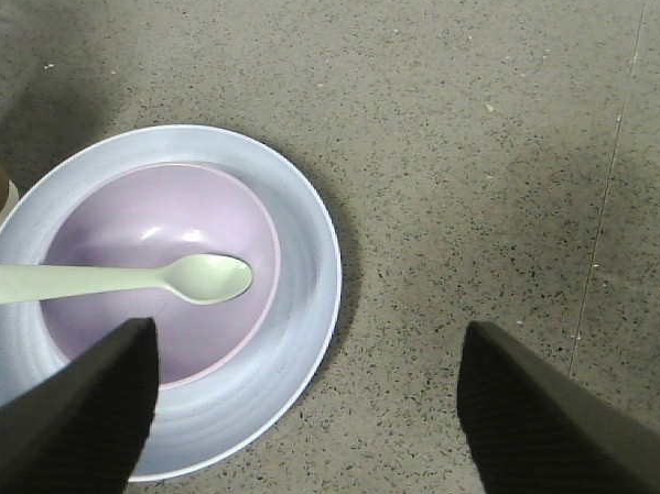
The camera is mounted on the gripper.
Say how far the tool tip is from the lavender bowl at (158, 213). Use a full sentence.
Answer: Measured from the fingertips, the lavender bowl at (158, 213) is 26.1 cm away.
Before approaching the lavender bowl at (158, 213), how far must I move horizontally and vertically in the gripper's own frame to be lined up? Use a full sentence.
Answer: To center the lavender bowl at (158, 213) on the tool axis, the gripper moves 10.0 cm to the left and 5.1 cm down.
